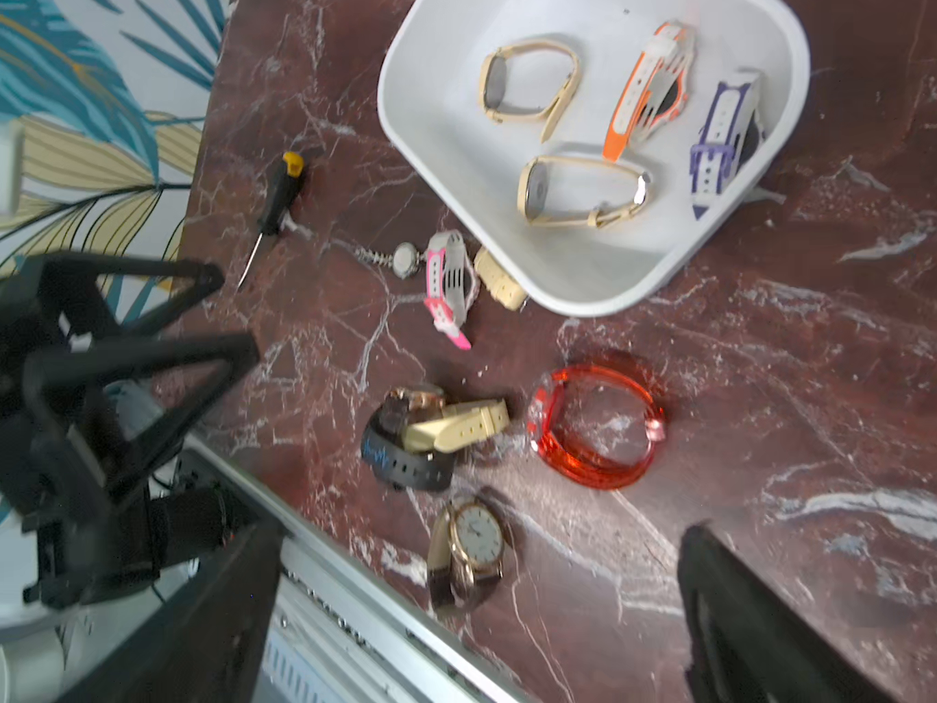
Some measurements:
Question: With view-space z negative in front of the camera, would the yellow-black screwdriver at (280, 206) or the gold watch at (467, 547) have a z of smaller magnitude? Answer the gold watch at (467, 547) or the yellow-black screwdriver at (280, 206).
Answer: the gold watch

Question: If the yellow-black screwdriver at (280, 206) and the gold watch at (467, 547) swapped places, on which side of the yellow-black screwdriver at (280, 206) would the gold watch at (467, 547) then be in the image, right or left?
Answer: left

Question: From the camera's viewpoint, would 'go left of the yellow-black screwdriver at (280, 206)' be a good hint for finding the gold watch at (467, 547)?
Answer: no

Question: Flicking between left and right images of a stereo camera here, which would appear to jump less: the gold watch at (467, 547) or the yellow-black screwdriver at (280, 206)?
Answer: the yellow-black screwdriver

